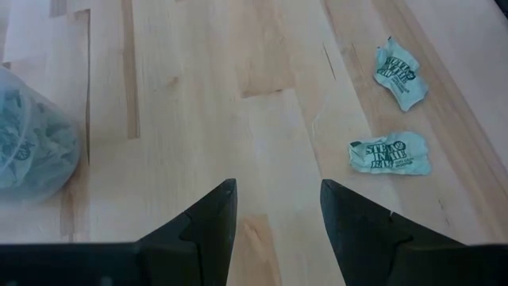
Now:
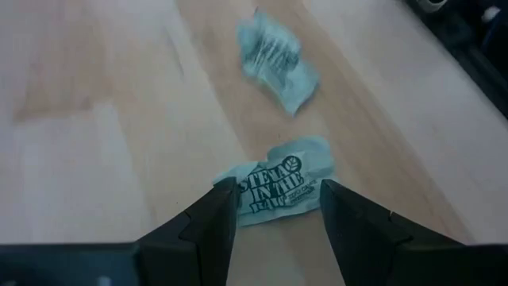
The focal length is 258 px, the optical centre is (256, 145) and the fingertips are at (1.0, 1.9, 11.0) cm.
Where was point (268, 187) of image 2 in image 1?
[384, 154]
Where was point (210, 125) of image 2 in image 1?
[351, 111]
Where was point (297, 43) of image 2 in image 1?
[415, 64]
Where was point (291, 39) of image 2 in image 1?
[412, 61]
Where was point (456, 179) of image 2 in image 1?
out of view
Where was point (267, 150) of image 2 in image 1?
[386, 132]
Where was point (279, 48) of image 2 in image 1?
[402, 68]
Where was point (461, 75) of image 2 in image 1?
out of view
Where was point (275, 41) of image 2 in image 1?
[400, 63]
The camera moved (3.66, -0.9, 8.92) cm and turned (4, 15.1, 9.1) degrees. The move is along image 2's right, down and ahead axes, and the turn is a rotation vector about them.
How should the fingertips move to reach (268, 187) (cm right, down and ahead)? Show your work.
In image 1: (384, 154)
Lens distortion: small
With the camera's turn undone = (384, 154) rotated by (-4, -15.1, -9.1) degrees = (309, 157)
Parallax in x = 309 − 268 = 41 px
Pixels from centre = 309 − 256 = 53 px
Depth = (focal length × move right − pixels from centre × move ahead) ÷ parallax = (258 × 3.66 − 53 × 8.92) ÷ 41 = (944.28 − 472.76) ÷ 41 = 471.52 ÷ 41 = 11.5 cm
Right of the camera = (x − centre x) × depth ÷ focal length = (268 − 256) × 11.5 ÷ 258 = 0.5 cm
Down from the camera = (y − centre y) × depth ÷ focal length = (187 − 145) × 11.5 ÷ 258 = 1.9 cm
Offset = (right, down, depth) − fingertips = (0.5, 1.9, 11.5) − (1.0, 1.9, 11.0) = (-0.5, 0.0, 0.5) cm
If I closed now, would that point be between the fingertips? maybe
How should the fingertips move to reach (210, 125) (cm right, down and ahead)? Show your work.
In image 1: (351, 111)
Lens distortion: small
With the camera's turn undone = (351, 111) rotated by (-4, -15.1, -9.1) degrees = (274, 122)
Parallax in x = 274 − 210 = 64 px
Pixels from centre = 274 − 256 = 18 px
Depth = (focal length × move right − pixels from centre × move ahead) ÷ parallax = (258 × 3.66 − 18 × 8.92) ÷ 64 = (944.28 − 160.56) ÷ 64 = 783.72 ÷ 64 = 12.2 cm
Right of the camera = (x − centre x) × depth ÷ focal length = (210 − 256) × 12.2 ÷ 258 = -2.2 cm
Down from the camera = (y − centre y) × depth ÷ focal length = (125 − 145) × 12.2 ÷ 258 = -0.9 cm
Offset = (right, down, depth) − fingertips = (-2.2, -0.9, 12.2) − (1.0, 1.9, 11.0) = (-3.2, -2.8, 1.2) cm
If I closed now, would that point be between the fingertips? no
